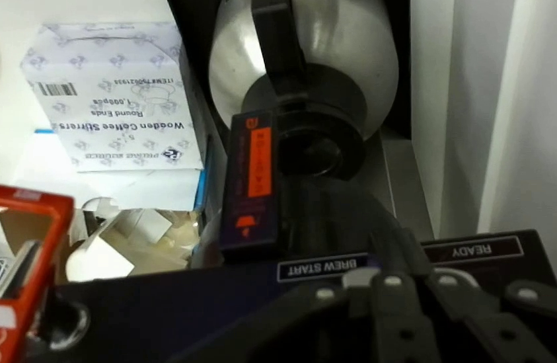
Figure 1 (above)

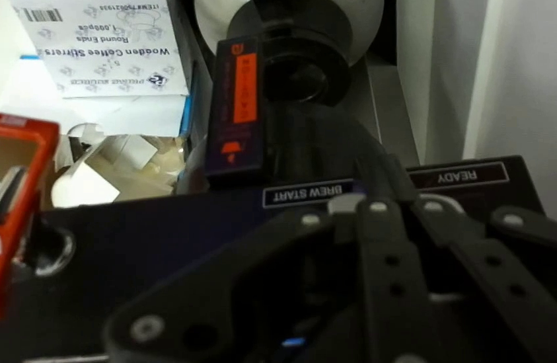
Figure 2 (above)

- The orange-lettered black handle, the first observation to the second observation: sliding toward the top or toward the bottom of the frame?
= toward the top
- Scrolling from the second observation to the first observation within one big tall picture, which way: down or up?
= up
